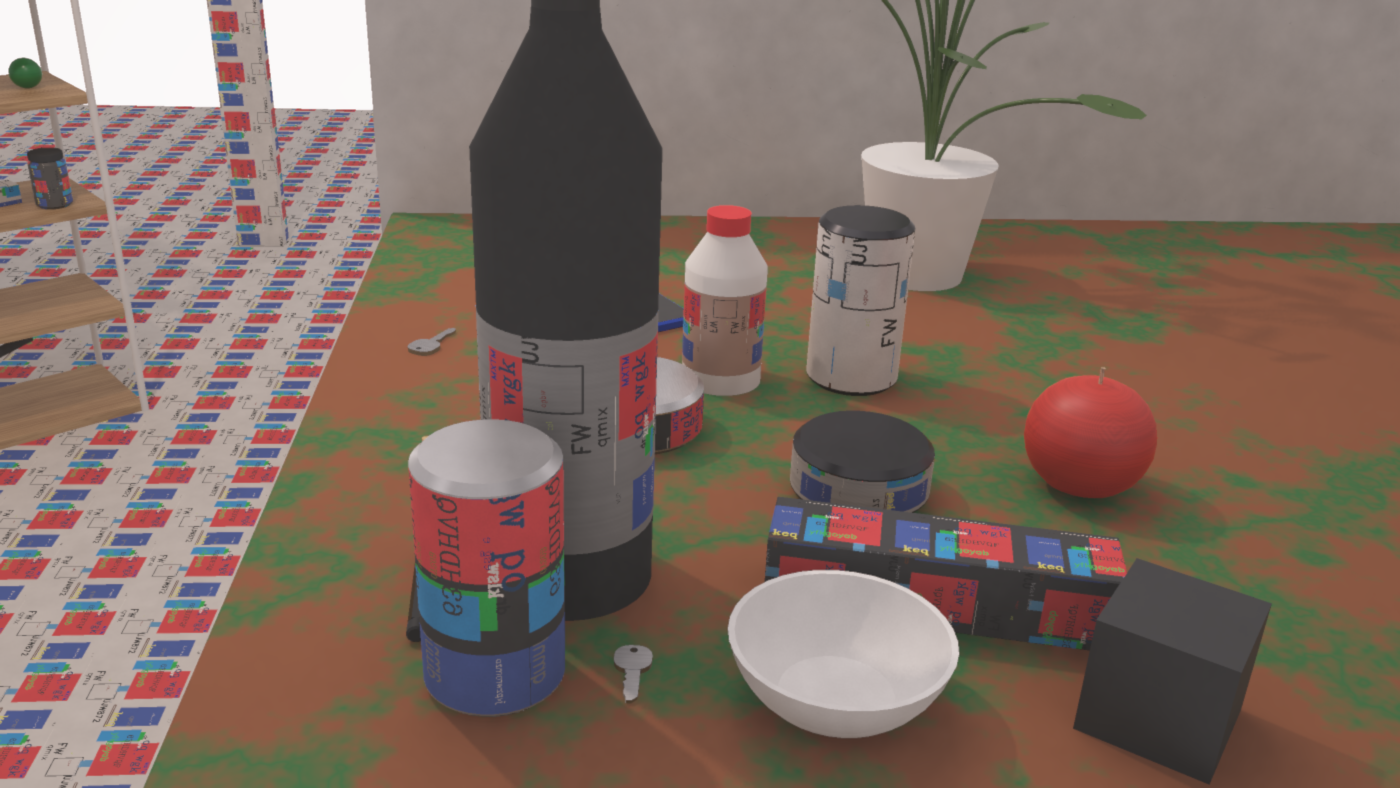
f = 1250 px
Q1. How much more distant from the viewpoint is the key at (429, 344) than the box at (959, 566)? No need to be exact.
A1. approximately 31 centimeters

Q2. please estimate depth for the can at (859, 299)
No need to be exact.
A2. approximately 85 centimeters

Q3. How far off is the bowl at (842, 651) from whoever took this picture? No need to be exact.
A3. approximately 61 centimeters

Q4. How much extra depth does the spot at (466, 210) have over the spot at (947, 673)? No need to be exact.
A4. approximately 67 centimeters

Q5. How much distance separates the camera from the spot at (868, 161)? No need to be exact.
A5. approximately 105 centimeters

Q6. Ranking the spot at (1115, 371) and the spot at (1031, 559) by distance from the camera, which comes out farther?
A6. the spot at (1115, 371)

